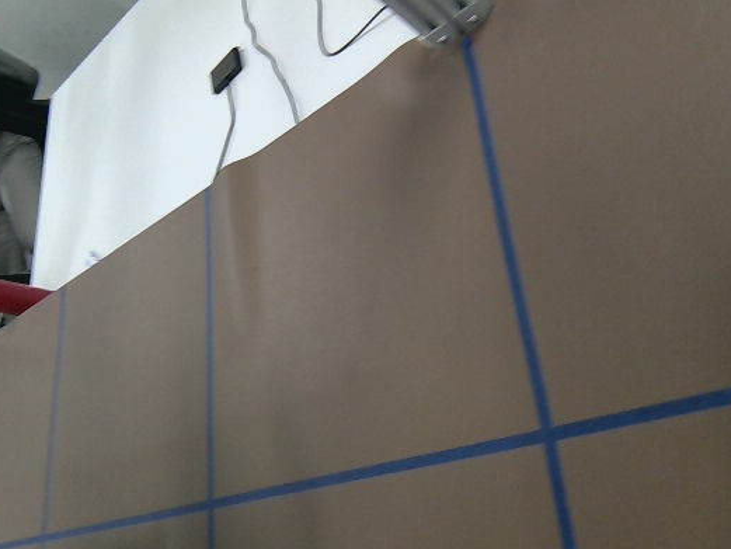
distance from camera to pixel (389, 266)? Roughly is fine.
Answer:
0.60 m.
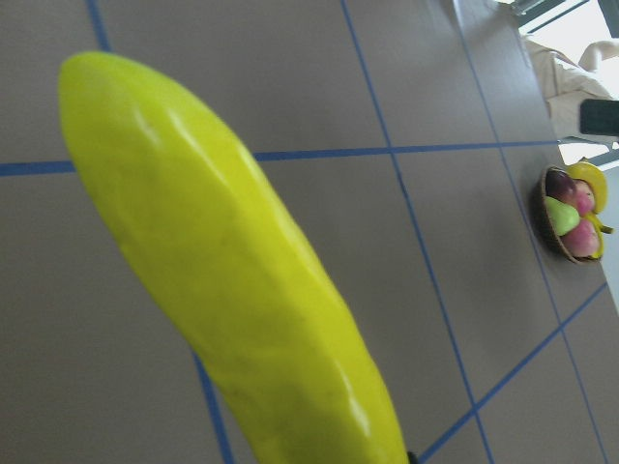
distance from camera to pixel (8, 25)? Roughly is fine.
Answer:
0.36 m.
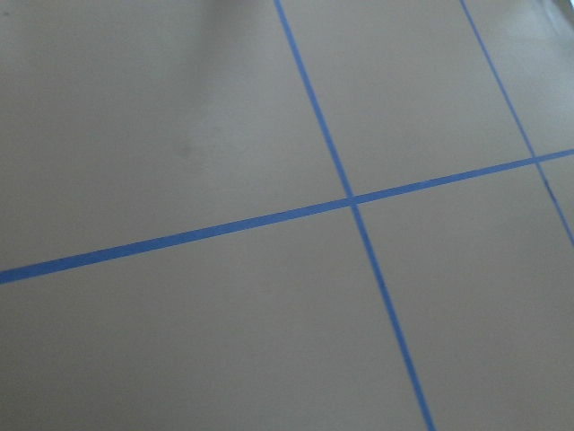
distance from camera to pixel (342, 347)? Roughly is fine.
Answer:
0.42 m.
